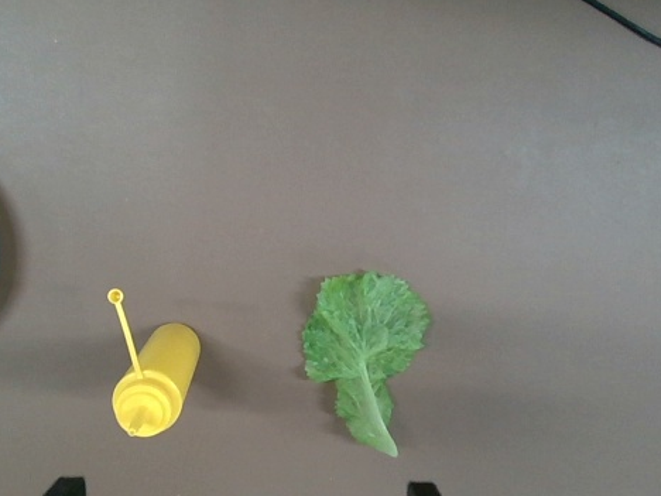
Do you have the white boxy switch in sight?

Nope.

The leaf at (362, 342) sits on which side of the fingers, left or right? Reply in plain English.

Compared with the jaws, the leaf at (362, 342) is off to the right.

